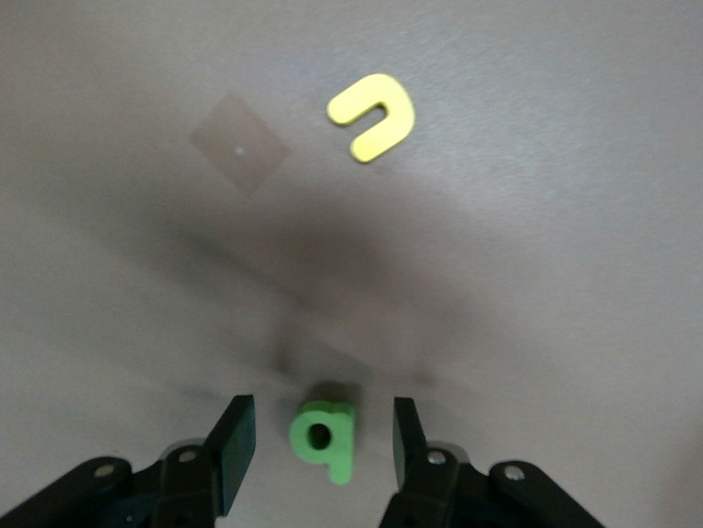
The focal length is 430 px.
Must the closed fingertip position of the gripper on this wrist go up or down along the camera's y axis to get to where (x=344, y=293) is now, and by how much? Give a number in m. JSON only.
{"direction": "up", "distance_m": 0.049}

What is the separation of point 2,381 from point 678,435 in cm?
27.4

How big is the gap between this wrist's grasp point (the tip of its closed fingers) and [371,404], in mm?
19

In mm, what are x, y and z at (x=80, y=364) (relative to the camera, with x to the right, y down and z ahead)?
(-112, 40, 172)

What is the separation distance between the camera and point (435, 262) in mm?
156

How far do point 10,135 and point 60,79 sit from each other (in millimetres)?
29

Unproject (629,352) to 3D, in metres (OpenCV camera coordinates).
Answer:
(0.105, 0.033, 0.160)

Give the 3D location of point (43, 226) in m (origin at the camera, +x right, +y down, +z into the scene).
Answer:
(-0.118, -0.015, 0.160)

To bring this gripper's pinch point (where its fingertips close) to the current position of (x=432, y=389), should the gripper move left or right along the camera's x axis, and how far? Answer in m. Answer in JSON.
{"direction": "right", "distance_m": 0.041}

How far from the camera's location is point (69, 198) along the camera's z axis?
0.158 metres

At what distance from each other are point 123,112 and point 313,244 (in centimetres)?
8.2

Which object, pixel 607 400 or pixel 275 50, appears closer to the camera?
pixel 275 50

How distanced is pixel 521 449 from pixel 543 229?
0.089 m

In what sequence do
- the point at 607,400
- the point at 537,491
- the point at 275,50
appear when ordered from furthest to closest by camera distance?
the point at 607,400 > the point at 275,50 > the point at 537,491

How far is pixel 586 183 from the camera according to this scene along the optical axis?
0.148 meters

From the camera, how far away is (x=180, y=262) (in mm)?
161

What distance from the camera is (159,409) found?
175mm

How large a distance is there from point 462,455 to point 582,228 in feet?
0.311

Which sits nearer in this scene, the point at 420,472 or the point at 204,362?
the point at 420,472

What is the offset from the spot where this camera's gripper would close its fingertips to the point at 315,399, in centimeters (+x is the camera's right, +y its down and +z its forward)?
(-0.5, -0.6, 0.7)

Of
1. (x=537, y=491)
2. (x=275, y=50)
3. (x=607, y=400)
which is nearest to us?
(x=537, y=491)

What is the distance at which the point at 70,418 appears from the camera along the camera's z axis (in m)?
0.177

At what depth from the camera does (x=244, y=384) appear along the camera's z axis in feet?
0.559

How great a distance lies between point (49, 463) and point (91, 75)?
0.529ft

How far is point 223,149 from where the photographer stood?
151 millimetres

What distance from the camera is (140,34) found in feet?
0.474

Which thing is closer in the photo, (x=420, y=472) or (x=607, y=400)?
(x=420, y=472)
